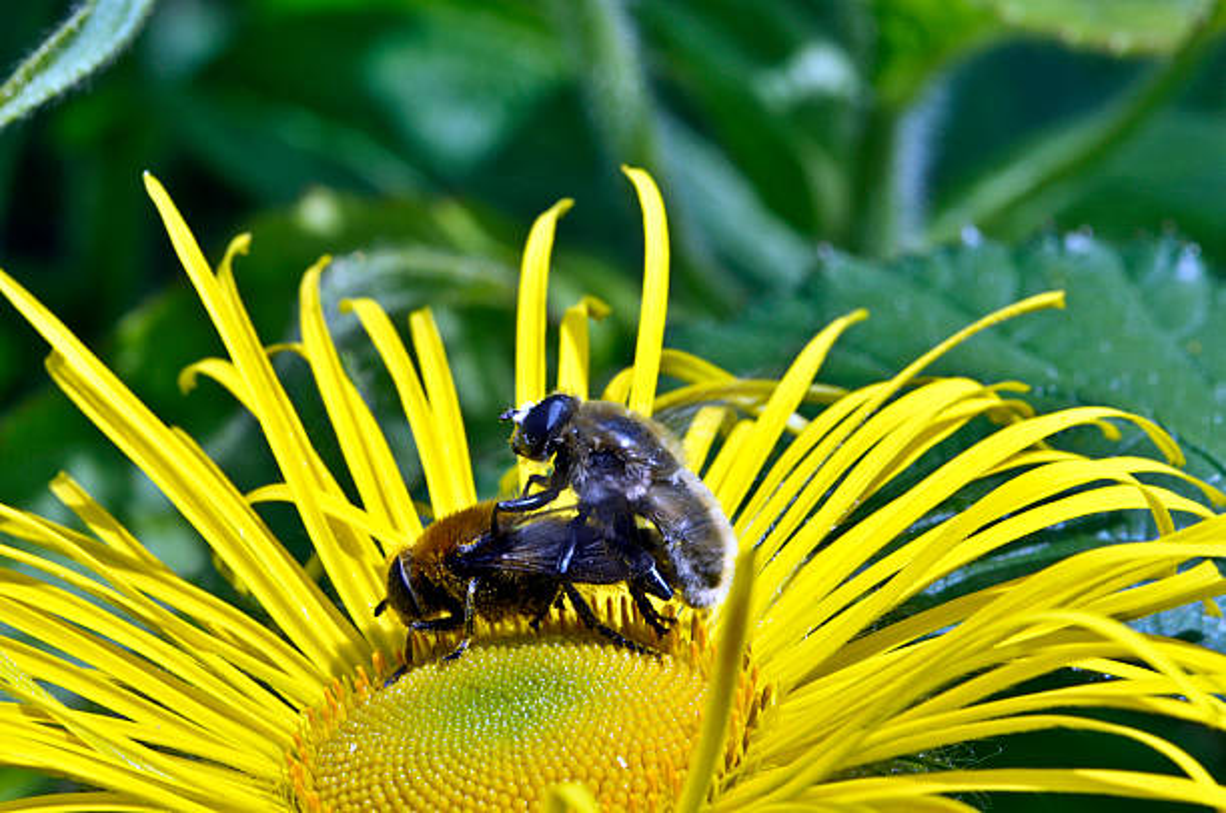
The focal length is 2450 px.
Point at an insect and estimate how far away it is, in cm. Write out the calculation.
Location: (515, 573)
Edge pixels: (387, 575), (658, 569)
Apparent size = √((658 − 387)² + (575 − 569)²) = 271 px
True size ≈ 1.4 cm
Distance = focal length × true size / apparent size = 2450 × 1.4 / 271 = 12.7 cm
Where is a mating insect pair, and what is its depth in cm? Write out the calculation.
Location: (581, 539)
Edge pixels: (377, 607), (710, 491)
Apparent size = √((710 − 377)² + (607 − 491)²) = 353 px
True size ≈ 1.7 cm
Distance = focal length × true size / apparent size = 2450 × 1.7 / 353 = 11.8 cm
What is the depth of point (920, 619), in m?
0.116
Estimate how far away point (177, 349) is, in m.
0.168
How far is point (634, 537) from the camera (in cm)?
12.1
